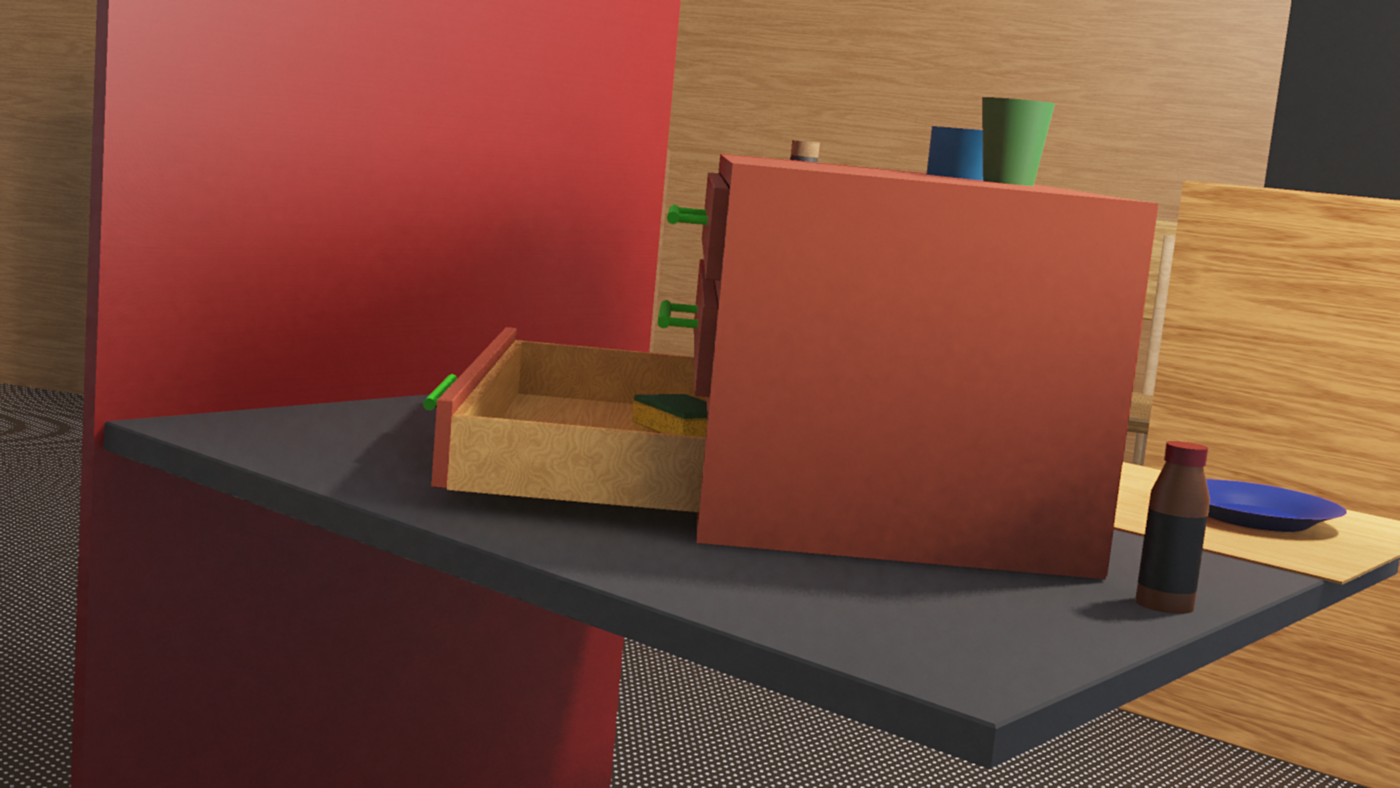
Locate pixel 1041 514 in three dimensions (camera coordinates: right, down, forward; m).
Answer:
(0.262, 0.092, 1.247)

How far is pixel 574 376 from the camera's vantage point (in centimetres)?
171.6

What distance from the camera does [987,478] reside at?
1242 mm

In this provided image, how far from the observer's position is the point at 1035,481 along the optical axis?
124.2 cm

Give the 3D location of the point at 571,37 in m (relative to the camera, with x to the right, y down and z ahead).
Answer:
(-0.148, -0.410, 1.869)

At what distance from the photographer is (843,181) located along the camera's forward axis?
1205mm

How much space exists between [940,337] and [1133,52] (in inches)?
120.81

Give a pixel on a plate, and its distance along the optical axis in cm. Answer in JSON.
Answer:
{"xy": [1268, 505], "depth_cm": 157.4}

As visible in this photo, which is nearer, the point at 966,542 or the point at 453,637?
the point at 966,542

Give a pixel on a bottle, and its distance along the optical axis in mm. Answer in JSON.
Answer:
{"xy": [1175, 531], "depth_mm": 1176}

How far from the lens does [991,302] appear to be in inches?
48.04

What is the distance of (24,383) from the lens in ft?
16.18

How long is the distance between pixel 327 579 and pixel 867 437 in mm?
740

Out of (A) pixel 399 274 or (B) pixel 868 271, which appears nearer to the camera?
(B) pixel 868 271

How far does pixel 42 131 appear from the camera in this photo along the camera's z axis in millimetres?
4803

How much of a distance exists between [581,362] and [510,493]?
18.03 inches

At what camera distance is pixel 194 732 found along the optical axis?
64.34 inches

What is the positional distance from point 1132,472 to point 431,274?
78.0 centimetres

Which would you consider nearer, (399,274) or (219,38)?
(219,38)
